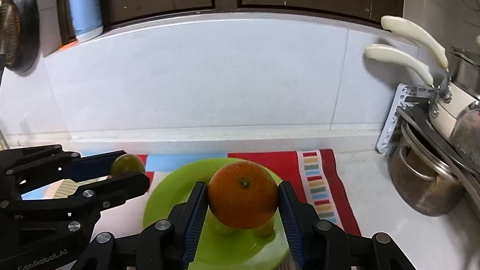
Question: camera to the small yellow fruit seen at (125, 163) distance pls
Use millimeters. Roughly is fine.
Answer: 134 mm

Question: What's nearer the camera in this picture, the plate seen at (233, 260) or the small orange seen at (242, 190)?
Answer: The small orange

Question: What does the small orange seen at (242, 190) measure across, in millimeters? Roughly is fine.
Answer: 39 mm

